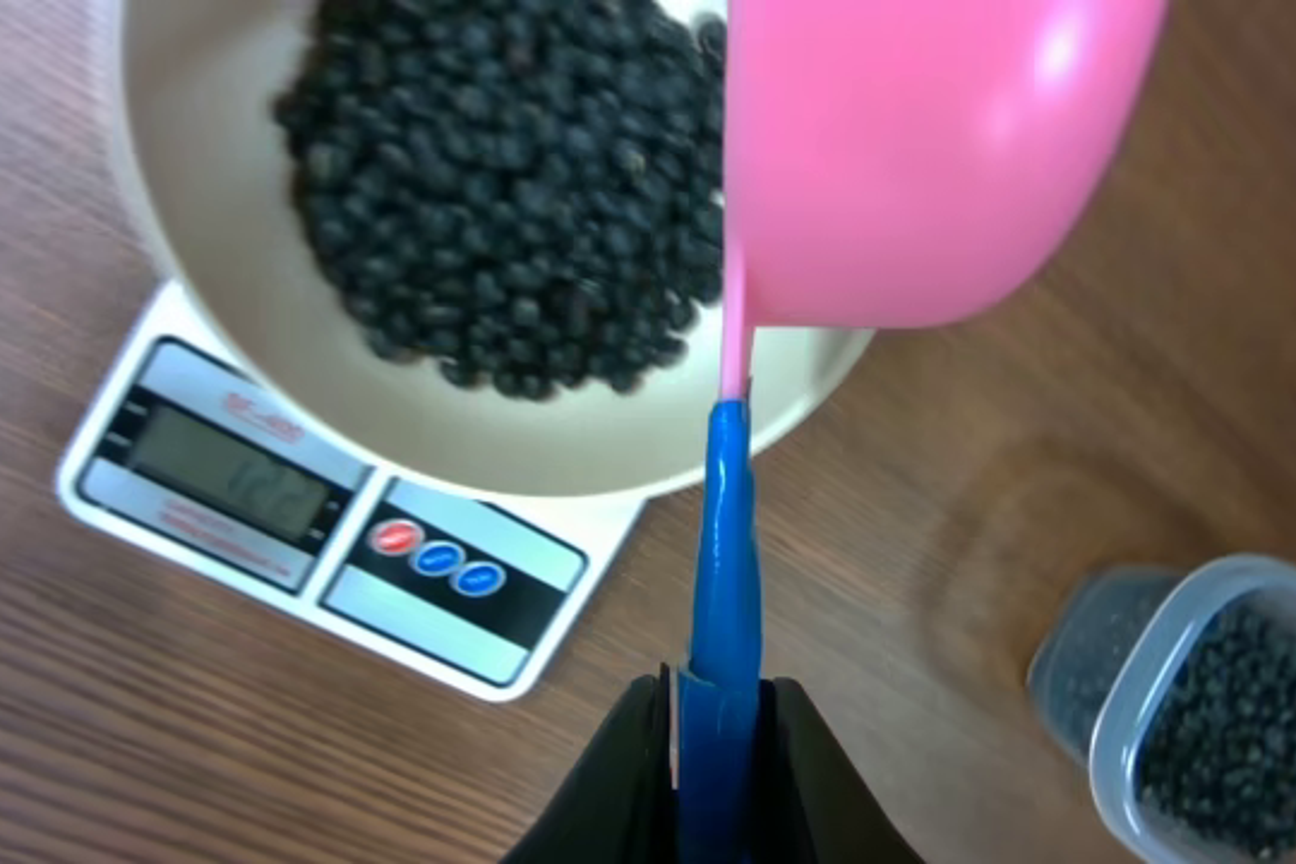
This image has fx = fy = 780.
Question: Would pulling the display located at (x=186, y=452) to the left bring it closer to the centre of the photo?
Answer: No.

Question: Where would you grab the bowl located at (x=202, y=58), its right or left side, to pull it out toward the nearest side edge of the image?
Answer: Left.

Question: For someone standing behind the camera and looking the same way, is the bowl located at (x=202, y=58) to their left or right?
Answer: Left.

